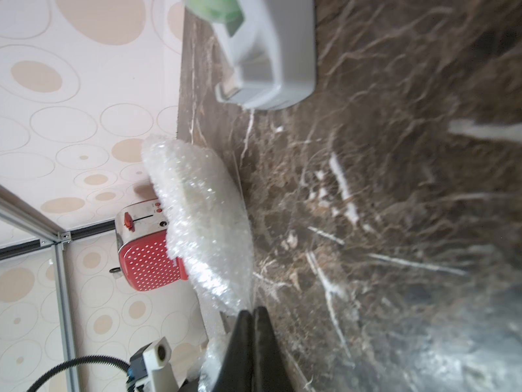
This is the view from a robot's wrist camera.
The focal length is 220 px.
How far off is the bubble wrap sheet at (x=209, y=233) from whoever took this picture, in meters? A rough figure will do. 0.20 m.
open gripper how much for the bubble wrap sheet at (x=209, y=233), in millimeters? 81 mm.
